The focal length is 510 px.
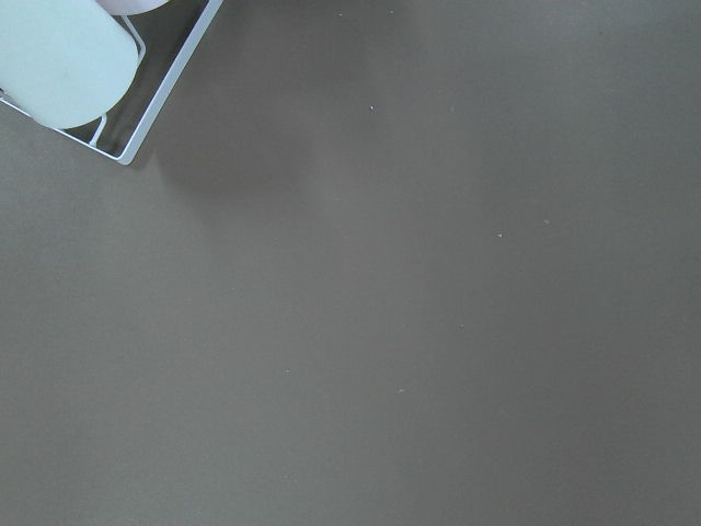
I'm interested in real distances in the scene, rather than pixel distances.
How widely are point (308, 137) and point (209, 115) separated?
0.255ft

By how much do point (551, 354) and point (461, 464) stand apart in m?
0.10

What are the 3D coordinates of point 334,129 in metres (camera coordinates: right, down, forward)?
(-0.012, -0.103, 0.384)

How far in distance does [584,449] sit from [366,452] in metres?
0.15

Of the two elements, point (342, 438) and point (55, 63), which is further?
point (342, 438)

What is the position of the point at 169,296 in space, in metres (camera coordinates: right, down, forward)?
(-0.133, 0.022, 0.373)

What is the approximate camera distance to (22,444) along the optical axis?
0.36 m

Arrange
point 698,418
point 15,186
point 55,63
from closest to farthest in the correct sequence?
point 55,63 < point 698,418 < point 15,186

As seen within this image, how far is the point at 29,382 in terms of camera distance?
369mm

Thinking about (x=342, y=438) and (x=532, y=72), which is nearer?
(x=342, y=438)

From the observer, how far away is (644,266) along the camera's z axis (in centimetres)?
36.5

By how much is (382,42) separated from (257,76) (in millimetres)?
99

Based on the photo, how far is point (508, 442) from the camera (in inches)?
13.95

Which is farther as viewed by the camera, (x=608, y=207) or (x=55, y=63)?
(x=608, y=207)

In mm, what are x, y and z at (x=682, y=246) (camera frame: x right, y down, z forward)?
(239, -14, 365)

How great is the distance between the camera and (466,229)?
1.219 ft

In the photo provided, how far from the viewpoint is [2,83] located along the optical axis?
0.925ft

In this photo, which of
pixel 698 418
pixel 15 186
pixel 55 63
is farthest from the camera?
pixel 15 186

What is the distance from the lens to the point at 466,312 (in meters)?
0.36

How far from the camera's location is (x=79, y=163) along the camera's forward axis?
1.272ft

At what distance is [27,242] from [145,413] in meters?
0.16

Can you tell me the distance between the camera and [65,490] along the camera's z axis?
14.14 inches

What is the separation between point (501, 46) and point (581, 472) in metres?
0.32
